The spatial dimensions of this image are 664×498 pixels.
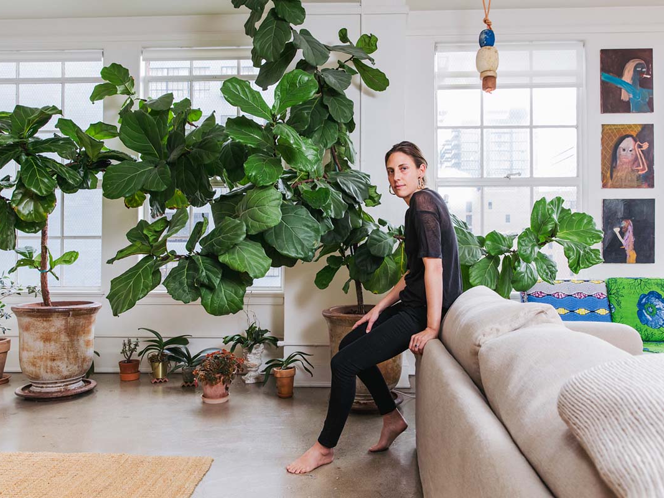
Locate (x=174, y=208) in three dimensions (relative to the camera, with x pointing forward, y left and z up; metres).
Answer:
(3.58, 1.15, 0.29)

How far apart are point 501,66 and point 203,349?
325cm

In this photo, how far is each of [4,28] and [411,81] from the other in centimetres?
337

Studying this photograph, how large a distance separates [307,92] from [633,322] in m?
2.59

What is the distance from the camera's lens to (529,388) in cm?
84

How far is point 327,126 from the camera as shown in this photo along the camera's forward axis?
3000mm

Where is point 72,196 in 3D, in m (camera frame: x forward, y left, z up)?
(4.16, 2.18, 0.44)

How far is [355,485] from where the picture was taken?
1.97 metres

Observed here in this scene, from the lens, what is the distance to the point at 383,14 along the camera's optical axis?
3.55m

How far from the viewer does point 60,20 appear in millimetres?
4044

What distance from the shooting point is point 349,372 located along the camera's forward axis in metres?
2.01

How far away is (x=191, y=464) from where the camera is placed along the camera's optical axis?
7.10 ft

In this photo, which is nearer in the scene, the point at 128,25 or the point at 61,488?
the point at 61,488

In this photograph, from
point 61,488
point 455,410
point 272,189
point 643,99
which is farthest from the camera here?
point 643,99

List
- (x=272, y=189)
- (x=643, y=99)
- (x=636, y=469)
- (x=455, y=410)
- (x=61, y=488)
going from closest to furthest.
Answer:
(x=636, y=469), (x=455, y=410), (x=61, y=488), (x=272, y=189), (x=643, y=99)

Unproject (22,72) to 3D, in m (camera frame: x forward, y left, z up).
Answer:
(4.20, 2.63, 1.50)

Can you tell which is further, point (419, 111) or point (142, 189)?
point (419, 111)

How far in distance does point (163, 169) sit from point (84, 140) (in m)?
0.88

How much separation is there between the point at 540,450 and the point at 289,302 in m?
2.94

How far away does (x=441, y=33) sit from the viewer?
378 centimetres

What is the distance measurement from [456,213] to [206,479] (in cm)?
271

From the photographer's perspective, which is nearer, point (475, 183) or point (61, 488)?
point (61, 488)

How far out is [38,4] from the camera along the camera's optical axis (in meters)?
3.85
